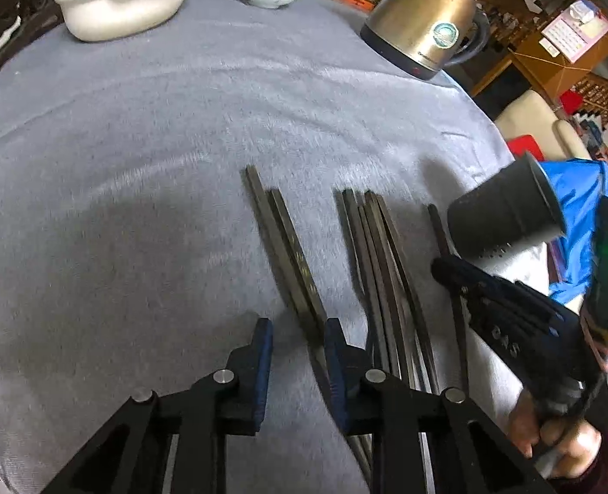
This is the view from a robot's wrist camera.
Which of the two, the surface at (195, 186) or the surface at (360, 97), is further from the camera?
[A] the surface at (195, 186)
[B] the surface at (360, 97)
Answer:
B
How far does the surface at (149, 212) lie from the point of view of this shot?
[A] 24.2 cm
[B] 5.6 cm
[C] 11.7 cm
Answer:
C
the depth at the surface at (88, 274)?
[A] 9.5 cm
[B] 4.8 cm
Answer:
A
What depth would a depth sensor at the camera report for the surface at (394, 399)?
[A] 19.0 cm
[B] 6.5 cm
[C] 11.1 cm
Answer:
B
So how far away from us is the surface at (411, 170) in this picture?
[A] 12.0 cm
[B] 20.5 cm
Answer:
B
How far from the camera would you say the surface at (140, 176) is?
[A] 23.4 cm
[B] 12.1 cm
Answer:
B
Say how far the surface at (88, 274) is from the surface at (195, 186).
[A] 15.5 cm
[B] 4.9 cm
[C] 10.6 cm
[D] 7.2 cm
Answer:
D
